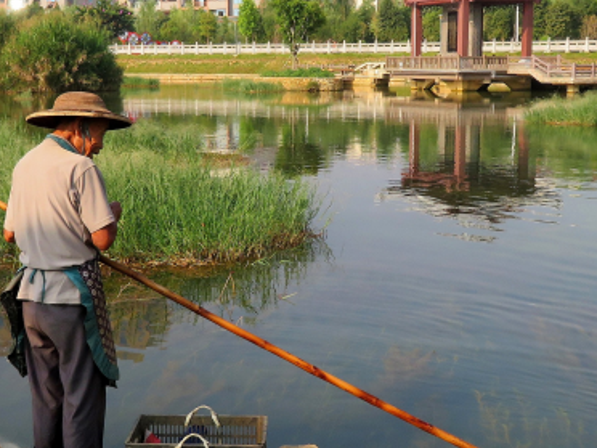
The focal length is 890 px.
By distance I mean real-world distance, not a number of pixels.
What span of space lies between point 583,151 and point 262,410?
1723 cm

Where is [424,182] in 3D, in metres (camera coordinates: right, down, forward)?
(2.38, -0.80, 17.17)

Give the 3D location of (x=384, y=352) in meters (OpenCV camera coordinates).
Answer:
(0.67, 1.00, 7.09)

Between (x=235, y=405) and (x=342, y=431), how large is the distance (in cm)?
78

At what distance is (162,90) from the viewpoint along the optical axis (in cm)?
4850

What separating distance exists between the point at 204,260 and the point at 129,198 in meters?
1.13

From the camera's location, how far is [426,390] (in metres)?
6.26

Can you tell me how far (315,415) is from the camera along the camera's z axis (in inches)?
229

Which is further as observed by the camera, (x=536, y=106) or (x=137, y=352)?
(x=536, y=106)

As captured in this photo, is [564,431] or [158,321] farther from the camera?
[158,321]

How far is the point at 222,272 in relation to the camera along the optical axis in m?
9.53

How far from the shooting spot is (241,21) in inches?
2767

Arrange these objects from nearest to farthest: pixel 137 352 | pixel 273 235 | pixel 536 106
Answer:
pixel 137 352
pixel 273 235
pixel 536 106

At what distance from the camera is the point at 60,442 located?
13.5 ft

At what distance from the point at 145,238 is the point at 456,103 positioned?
104 ft

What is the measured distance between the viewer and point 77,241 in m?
3.88

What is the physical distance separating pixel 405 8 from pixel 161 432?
6741 centimetres

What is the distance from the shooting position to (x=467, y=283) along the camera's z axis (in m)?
9.29

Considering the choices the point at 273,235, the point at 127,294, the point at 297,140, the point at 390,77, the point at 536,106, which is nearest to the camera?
the point at 127,294

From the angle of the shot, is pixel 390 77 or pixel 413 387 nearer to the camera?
pixel 413 387

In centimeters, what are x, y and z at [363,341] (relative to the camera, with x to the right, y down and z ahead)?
(52, 95, 736)

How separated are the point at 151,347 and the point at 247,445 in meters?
3.42

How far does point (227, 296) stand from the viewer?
863 centimetres
